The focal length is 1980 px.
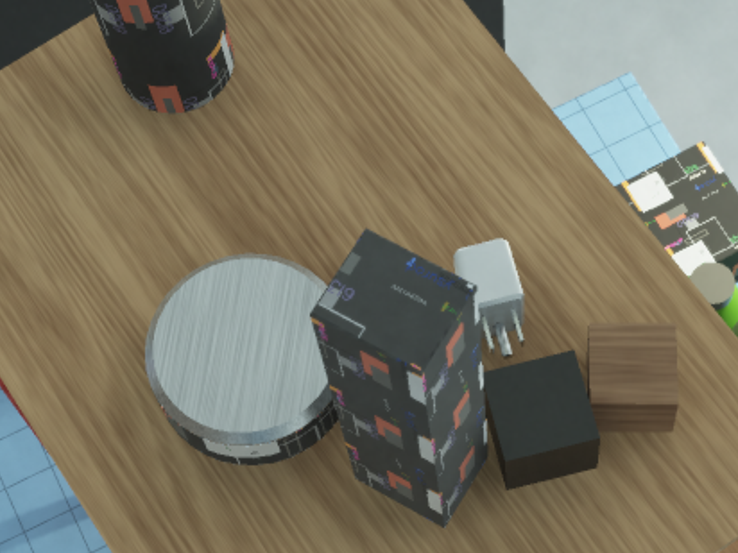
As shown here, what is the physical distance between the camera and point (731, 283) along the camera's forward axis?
1304mm

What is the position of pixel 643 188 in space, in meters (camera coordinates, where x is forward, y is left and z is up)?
(1.389, -0.192, 0.061)

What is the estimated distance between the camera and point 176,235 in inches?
34.40

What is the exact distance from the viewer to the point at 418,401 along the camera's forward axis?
26.53 inches

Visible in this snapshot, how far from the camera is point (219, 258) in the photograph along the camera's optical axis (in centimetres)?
86.8

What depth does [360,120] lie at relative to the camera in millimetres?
889

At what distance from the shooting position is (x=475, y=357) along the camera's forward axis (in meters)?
0.706

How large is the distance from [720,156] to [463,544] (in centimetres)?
156.3

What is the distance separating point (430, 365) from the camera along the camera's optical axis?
651 millimetres

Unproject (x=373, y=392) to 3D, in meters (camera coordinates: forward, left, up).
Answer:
(0.695, -0.002, -0.041)

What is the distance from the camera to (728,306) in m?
1.316

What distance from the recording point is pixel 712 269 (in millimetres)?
1309

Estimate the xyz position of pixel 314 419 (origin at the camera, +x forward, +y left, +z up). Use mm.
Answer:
(803, 22, -58)
